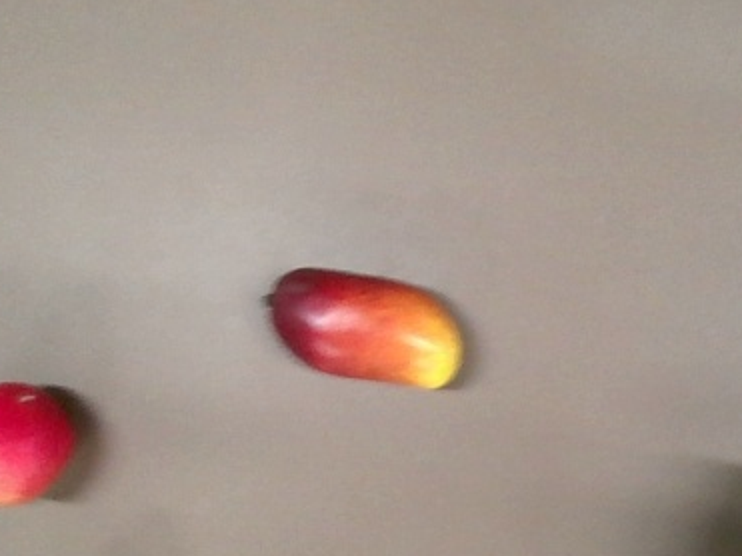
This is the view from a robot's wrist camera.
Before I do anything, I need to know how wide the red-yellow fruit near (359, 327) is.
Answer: 6.0 cm wide.
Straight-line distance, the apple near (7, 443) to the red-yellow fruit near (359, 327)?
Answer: 23.4 cm or so.
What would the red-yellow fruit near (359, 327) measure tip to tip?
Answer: Estimated 11.3 cm.
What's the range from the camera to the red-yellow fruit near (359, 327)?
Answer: I'd say 44.8 cm.
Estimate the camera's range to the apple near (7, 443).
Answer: Around 47.8 cm.
